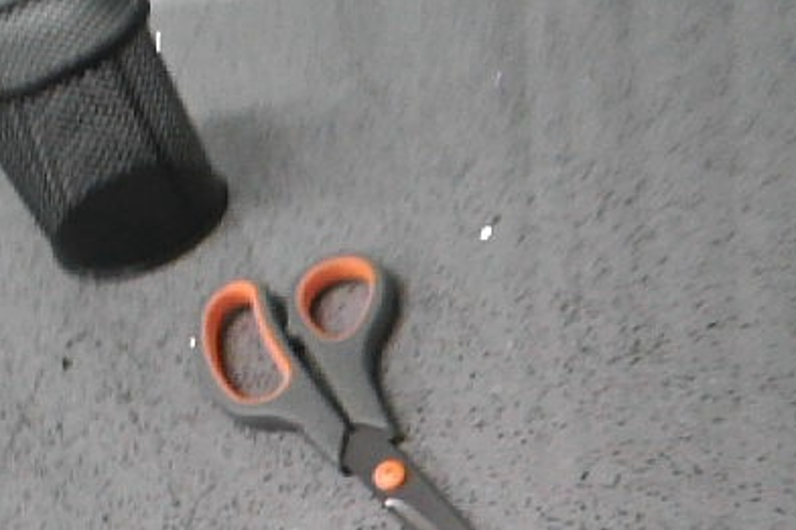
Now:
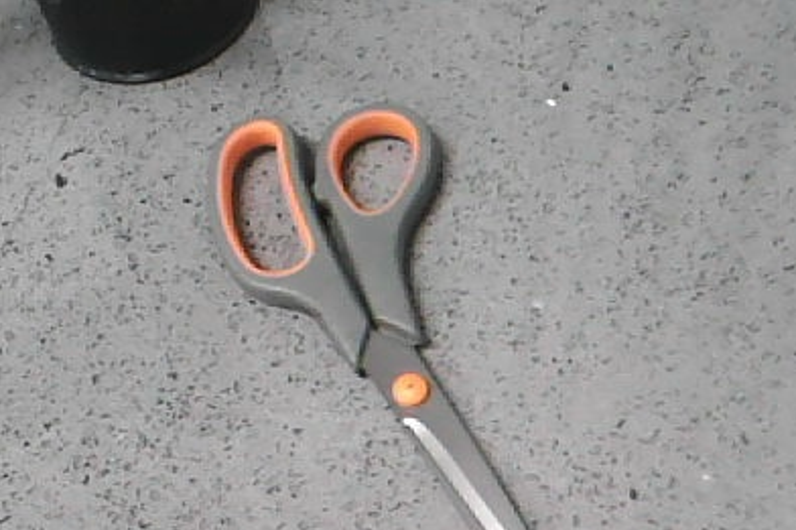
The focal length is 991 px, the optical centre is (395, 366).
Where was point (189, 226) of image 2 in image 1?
[182, 378]
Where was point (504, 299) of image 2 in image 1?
[466, 391]
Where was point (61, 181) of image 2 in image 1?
[67, 363]
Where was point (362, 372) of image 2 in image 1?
[345, 470]
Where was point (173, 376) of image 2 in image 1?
[176, 504]
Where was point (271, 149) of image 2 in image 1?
[248, 306]
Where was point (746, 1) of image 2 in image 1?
[640, 131]
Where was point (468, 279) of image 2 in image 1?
[432, 380]
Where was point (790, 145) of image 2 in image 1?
[695, 230]
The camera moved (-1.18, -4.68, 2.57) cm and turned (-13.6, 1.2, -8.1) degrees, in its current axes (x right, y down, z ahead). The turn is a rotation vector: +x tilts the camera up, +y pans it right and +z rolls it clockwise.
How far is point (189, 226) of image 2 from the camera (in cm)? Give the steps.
In image 1: (182, 378)
Lens distortion: small
With the camera's turn undone = (182, 378) rotated by (13.6, -1.2, 8.1) degrees = (171, 106)
Shift in y = 106 - 226 = -120 px
Pixels from centre = 106 - 366 = -260 px
Depth = (focal length * move down - pixels from centre * move ahead) / shift = (991 * (-4.68) - (-260) * 2.57) / (-120) = (-4637.88 - (-668.2)) / (-120) = -3969.68 / (-120) = 33.1 cm
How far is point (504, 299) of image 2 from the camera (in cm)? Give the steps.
In image 1: (466, 391)
Lens distortion: small
With the camera's turn undone = (466, 391) rotated by (13.6, -1.2, 8.1) degrees = (459, 162)
Shift in y = 162 - 299 = -137 px
Pixels from centre = 162 - 366 = -204 px
Depth = (focal length * move down - pixels from centre * move ahead) / shift = (991 * (-4.68) - (-204) * 2.57) / (-137) = (-4637.88 - (-524.28)) / (-137) = -4113.6 / (-137) = 30.0 cm
